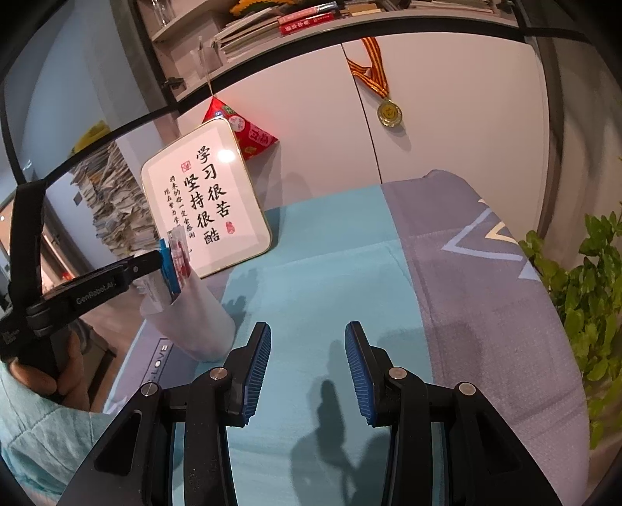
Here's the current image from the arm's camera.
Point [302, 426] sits 16.7 centimeters from the camera.
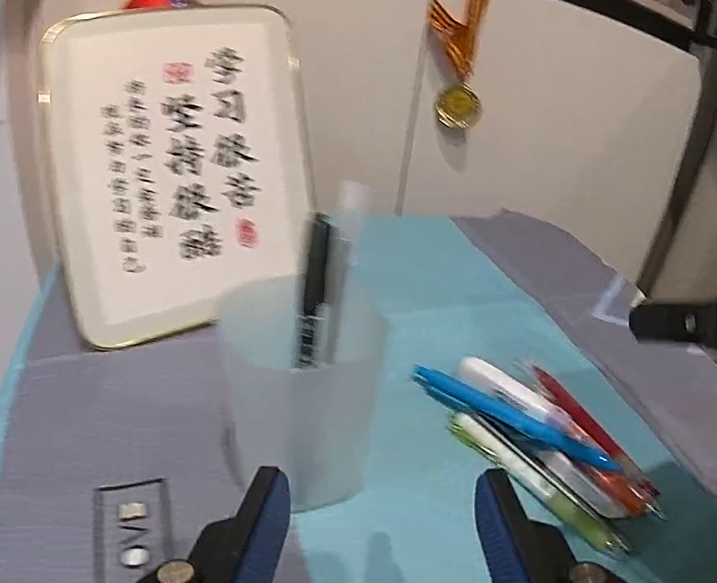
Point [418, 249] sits 48.3 centimeters from the camera.
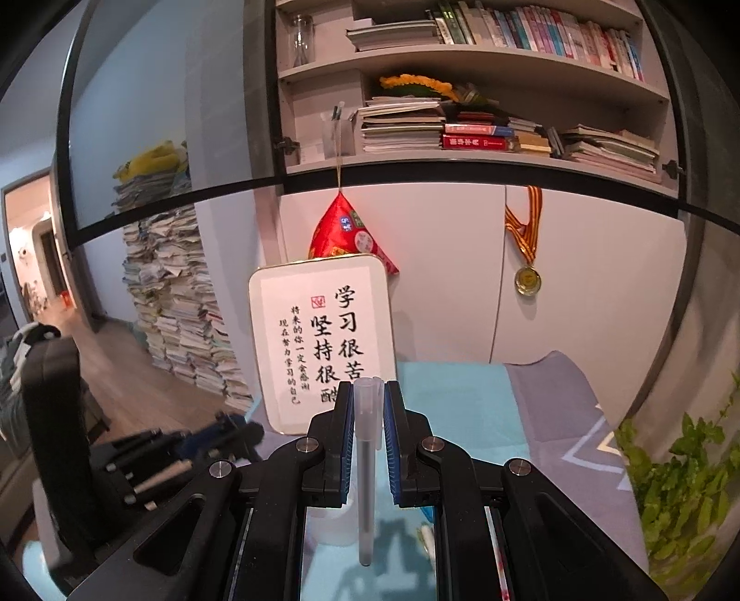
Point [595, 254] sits 46.5 centimeters from the camera.
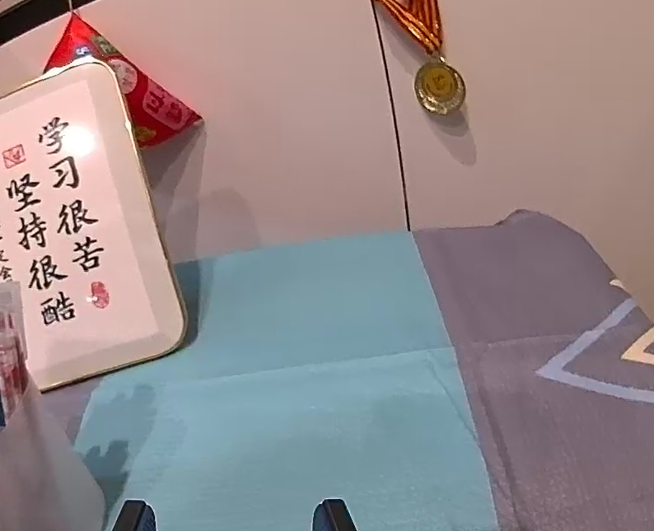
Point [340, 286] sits 40.7 centimeters from the camera.
